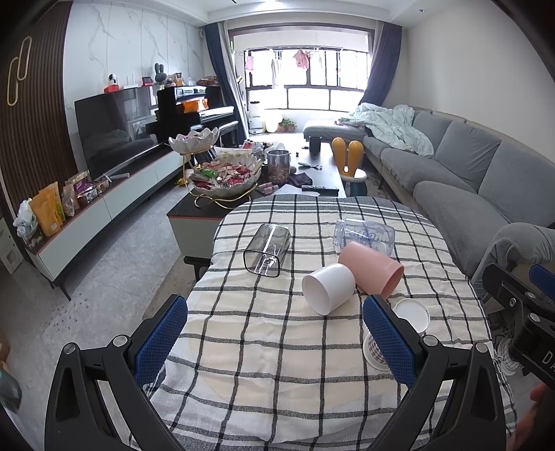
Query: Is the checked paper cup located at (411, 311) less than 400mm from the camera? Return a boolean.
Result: true
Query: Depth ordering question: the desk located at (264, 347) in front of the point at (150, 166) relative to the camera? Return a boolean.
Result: true
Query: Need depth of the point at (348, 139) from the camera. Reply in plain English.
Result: Approximately 2229mm.
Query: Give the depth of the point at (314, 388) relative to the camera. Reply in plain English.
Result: About 220mm.
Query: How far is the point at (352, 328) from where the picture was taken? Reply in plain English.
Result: It's roughly 289mm from the lens.
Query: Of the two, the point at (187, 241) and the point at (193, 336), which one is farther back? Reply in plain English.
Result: The point at (187, 241) is the more distant one.
